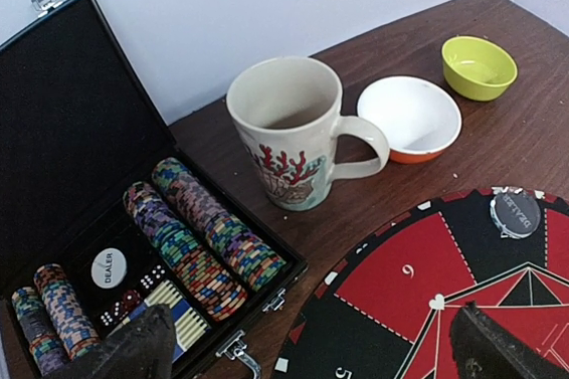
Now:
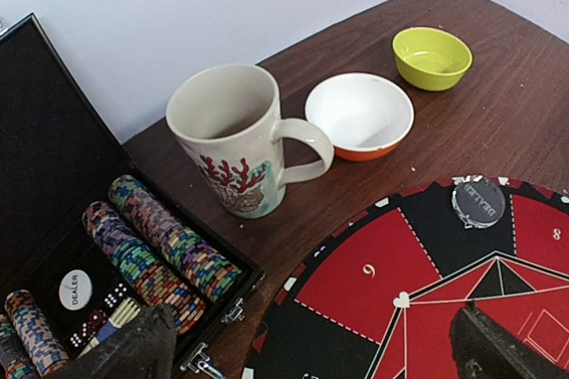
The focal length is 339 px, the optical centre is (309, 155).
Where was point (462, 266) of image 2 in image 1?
[496, 274]
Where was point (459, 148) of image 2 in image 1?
[500, 159]
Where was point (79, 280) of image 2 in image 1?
[114, 259]
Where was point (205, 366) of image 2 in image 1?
[241, 353]
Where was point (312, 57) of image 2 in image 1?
[360, 57]
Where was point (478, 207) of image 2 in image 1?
[514, 218]
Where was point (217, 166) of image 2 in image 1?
[275, 156]
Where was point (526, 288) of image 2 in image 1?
[553, 300]
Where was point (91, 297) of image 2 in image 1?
[126, 276]
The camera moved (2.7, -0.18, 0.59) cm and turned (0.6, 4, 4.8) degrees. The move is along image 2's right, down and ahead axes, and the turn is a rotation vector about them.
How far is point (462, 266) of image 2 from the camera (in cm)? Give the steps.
In image 1: (496, 274)
Lens distortion: too large to triangulate
Depth by eye ≈ 29.7 cm
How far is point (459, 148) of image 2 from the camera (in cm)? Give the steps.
In image 1: (500, 159)
Lens distortion: too large to triangulate
Depth by eye ≈ 38.9 cm
